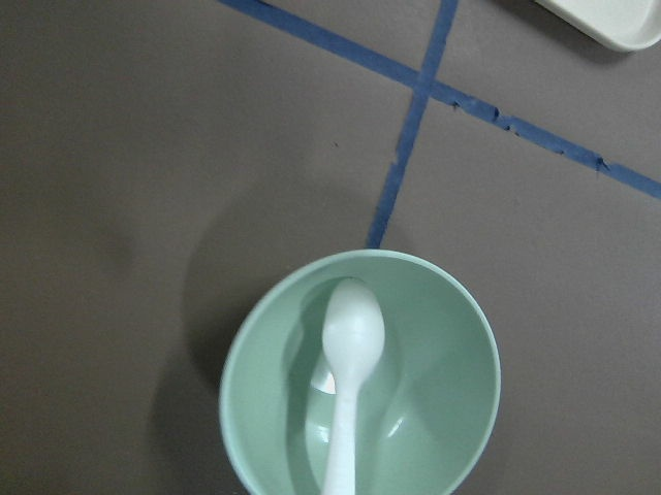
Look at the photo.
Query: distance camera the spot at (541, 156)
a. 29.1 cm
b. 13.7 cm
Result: a
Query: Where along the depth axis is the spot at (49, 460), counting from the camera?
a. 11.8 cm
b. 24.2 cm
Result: b
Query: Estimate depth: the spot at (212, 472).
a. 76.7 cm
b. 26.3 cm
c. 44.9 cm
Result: b
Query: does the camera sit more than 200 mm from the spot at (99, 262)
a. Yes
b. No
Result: a
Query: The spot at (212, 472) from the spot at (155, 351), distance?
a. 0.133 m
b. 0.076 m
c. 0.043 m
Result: b
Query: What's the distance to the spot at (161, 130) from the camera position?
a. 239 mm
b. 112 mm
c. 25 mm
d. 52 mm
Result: a
